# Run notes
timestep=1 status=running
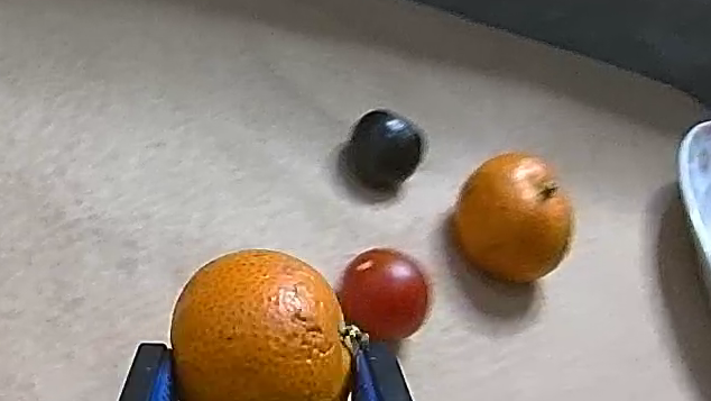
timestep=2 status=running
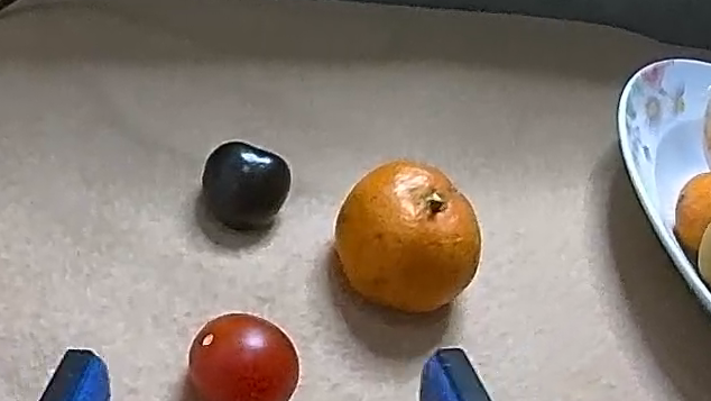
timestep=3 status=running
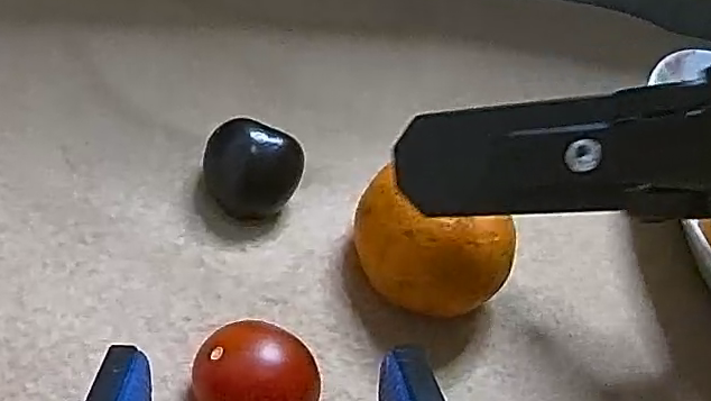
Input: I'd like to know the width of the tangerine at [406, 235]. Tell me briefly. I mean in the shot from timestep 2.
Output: The tangerine at [406, 235] is roughly 40 mm across.
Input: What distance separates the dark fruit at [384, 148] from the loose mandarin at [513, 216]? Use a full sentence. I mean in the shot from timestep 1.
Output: The estimated distance from the loose mandarin at [513, 216] to the dark fruit at [384, 148] is 46 mm.
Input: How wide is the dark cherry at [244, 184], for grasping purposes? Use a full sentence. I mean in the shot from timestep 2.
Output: The span of the dark cherry at [244, 184] from edge to edge is 24 mm.
